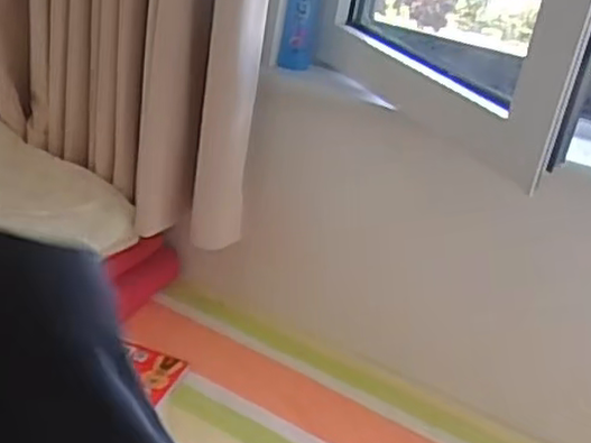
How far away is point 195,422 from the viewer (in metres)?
1.164

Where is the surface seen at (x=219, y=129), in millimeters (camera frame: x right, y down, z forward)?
(-118, -142, 1147)

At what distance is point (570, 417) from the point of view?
121.1cm

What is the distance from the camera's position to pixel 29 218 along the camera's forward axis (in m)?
1.338

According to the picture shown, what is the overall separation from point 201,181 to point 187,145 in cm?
6.2

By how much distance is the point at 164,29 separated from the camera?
110.1 cm

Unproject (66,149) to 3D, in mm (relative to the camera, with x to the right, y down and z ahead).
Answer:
(-414, -130, 1328)

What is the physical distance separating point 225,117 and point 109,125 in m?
0.238

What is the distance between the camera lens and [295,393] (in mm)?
1261

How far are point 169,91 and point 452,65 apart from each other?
42.5 cm

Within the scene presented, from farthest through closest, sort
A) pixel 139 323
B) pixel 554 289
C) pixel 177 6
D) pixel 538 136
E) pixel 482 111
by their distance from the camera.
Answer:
pixel 139 323 > pixel 554 289 > pixel 177 6 > pixel 482 111 > pixel 538 136

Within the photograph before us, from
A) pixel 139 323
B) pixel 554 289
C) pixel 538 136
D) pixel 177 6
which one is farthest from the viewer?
pixel 139 323

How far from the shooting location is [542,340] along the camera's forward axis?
48.19 inches

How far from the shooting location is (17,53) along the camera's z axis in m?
1.316

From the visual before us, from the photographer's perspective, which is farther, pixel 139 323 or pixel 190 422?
pixel 139 323

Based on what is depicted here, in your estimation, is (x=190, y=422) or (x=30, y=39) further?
(x=30, y=39)

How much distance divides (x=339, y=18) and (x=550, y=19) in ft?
1.563

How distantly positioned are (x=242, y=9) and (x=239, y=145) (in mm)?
216

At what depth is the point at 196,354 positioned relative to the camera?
4.275ft

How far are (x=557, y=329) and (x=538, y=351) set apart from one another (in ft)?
0.162

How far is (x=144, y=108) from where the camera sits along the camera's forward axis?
3.853 ft

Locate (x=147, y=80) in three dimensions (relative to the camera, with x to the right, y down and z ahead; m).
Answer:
(-0.232, -0.221, 1.152)

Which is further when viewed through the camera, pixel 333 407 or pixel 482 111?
pixel 333 407
